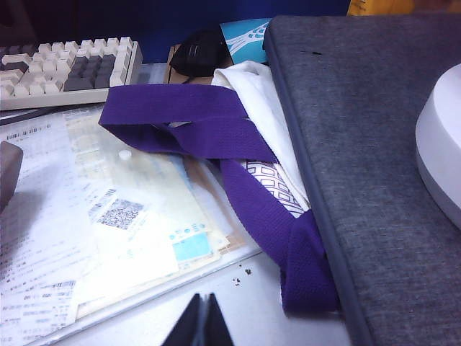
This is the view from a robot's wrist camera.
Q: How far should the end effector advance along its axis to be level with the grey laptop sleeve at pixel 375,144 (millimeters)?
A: The grey laptop sleeve at pixel 375,144 is 163 millimeters ahead.
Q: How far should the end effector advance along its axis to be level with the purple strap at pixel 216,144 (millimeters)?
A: The purple strap at pixel 216,144 is 173 millimeters ahead.
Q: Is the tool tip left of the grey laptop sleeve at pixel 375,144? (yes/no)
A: Yes
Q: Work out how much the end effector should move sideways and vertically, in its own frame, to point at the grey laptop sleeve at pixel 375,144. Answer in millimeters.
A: The in-plane displacement from the gripper axis to the grey laptop sleeve at pixel 375,144 amounts to 112 millimeters to the right and 31 millimeters down.
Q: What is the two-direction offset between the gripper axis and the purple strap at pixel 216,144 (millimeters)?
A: Aligning the claw with the purple strap at pixel 216,144 in gripper coordinates takes 9 millimeters to the left and 37 millimeters down.
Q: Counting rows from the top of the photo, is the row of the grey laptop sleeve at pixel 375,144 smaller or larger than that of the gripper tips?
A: The row number is smaller for the grey laptop sleeve at pixel 375,144.
